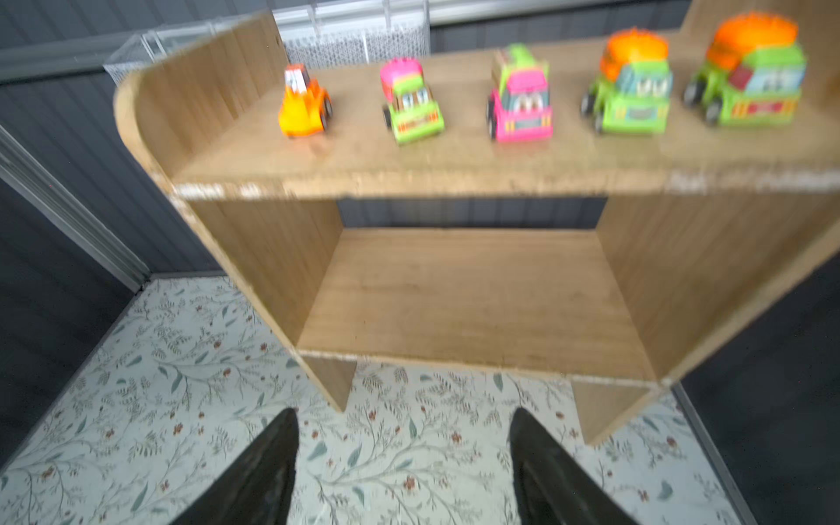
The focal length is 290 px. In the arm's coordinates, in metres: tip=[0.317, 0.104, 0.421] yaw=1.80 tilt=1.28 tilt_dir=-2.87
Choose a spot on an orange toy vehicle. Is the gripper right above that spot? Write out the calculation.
Orange toy vehicle: pixel (307, 106)
Spot straight below the gripper: below the image
Error right in the image ≈ -0.059 m
Error up in the image ≈ 0.176 m
Image right, in the arm's axes = (cos(yaw), sin(yaw)) = (cos(1.80), sin(1.80)) = (-0.227, 0.974)
Image up, in the arm's axes = (-sin(yaw), cos(yaw)) = (-0.974, -0.227)
Move = error right × image right + error up × image up = -0.059 × (-0.227, 0.974) + 0.176 × (-0.974, -0.227) = (-0.158, -0.097) m
Goal = tip + move = (0.317, 0.104) + (-0.158, -0.097) = (0.159, 0.007) m
Length of the move = √((-0.158)² + (-0.097)²) = 0.185 m
Lined up (within 0.02 m)? 0.185 ≥ 0.02, so no
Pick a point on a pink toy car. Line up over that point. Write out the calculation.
Pink toy car: pixel (517, 104)
Spot straight below the gripper: below the image
Error right in the image ≈ 0.067 m
Error up in the image ≈ 0.130 m
Image right, in the arm's axes = (cos(yaw), sin(yaw)) = (cos(1.80), sin(1.80)) = (-0.227, 0.974)
Image up, in the arm's axes = (-sin(yaw), cos(yaw)) = (-0.974, -0.227)
Move = error right × image right + error up × image up = 0.067 × (-0.227, 0.974) + 0.130 × (-0.974, -0.227) = (-0.142, 0.036) m
Goal = tip + move = (0.317, 0.104) + (-0.142, 0.036) = (0.175, 0.140) m
Length of the move = √((-0.142)² + 0.036²) = 0.146 m
Lined up to begin with (within 0.02 m)? 0.146 ≥ 0.02, so no
